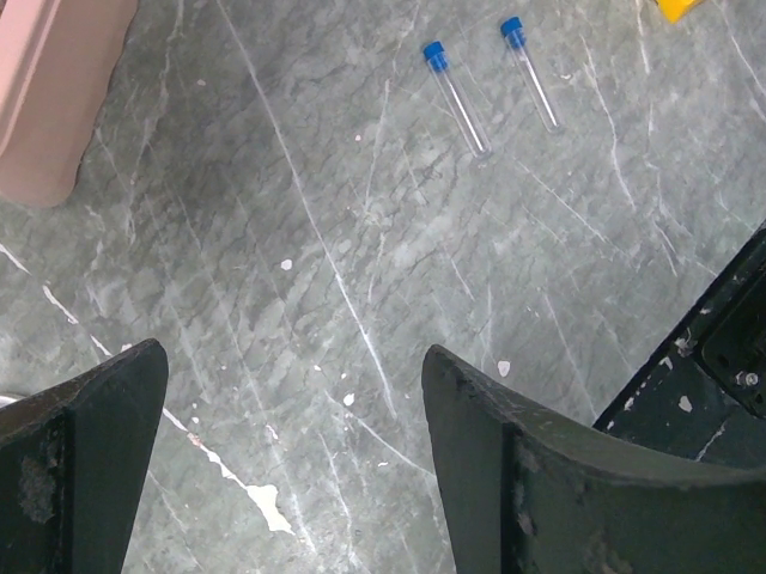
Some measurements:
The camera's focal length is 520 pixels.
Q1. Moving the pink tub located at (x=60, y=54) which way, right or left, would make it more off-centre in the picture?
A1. left

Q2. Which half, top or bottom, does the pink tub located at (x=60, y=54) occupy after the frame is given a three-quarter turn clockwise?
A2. bottom

